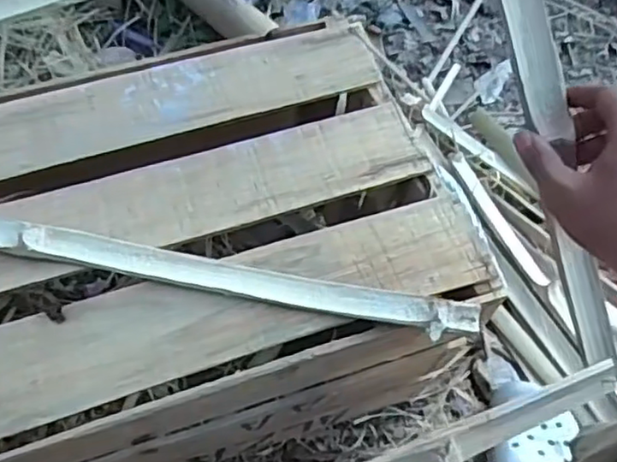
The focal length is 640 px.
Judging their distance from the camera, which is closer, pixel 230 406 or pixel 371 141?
pixel 230 406

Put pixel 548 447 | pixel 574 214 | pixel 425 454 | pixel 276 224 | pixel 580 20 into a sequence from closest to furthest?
pixel 574 214 → pixel 425 454 → pixel 548 447 → pixel 276 224 → pixel 580 20

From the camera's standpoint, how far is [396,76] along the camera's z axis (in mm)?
1159

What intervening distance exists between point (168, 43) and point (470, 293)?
783 millimetres

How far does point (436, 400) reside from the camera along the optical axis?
0.88 metres

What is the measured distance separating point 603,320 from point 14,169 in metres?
0.54

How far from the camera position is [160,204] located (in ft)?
1.92

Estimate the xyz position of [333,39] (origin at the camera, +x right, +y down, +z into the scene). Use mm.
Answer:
(27, -210, 702)

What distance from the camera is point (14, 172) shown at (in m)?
0.59

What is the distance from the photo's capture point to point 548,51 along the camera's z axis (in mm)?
452

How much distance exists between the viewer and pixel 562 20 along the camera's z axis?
123.9 cm

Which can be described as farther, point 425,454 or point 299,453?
point 299,453

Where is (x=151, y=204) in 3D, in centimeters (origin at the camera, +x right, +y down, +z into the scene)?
(-14.5, -2.5, 58.6)

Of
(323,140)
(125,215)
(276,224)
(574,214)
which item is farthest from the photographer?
(276,224)

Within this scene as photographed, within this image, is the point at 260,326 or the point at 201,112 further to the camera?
the point at 201,112

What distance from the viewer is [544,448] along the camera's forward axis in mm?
799

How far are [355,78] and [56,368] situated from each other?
0.41m

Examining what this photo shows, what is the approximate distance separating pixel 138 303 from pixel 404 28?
2.876 ft

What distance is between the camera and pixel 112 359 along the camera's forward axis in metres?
0.53

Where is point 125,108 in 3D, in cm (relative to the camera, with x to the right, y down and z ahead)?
(-19.0, -12.7, 64.9)

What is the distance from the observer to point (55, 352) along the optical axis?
523 millimetres

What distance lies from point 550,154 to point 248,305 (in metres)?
0.27

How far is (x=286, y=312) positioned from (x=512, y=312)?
47.8cm
